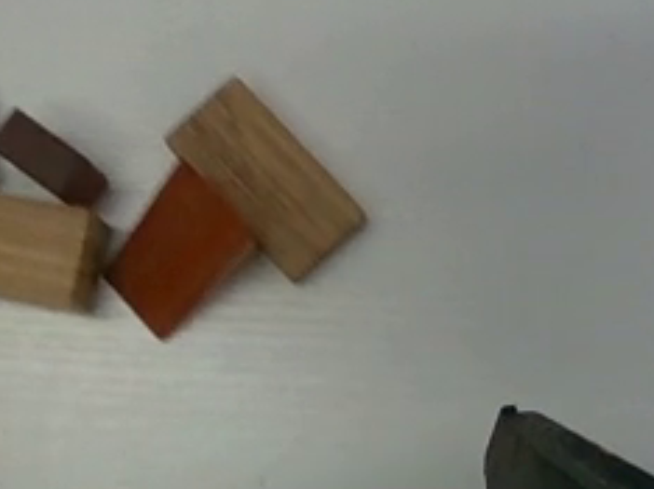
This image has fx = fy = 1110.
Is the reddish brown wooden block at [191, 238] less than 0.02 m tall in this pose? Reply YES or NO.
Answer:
NO
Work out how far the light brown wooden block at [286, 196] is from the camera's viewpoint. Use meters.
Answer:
0.328
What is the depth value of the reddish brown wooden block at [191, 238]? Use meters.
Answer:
0.316
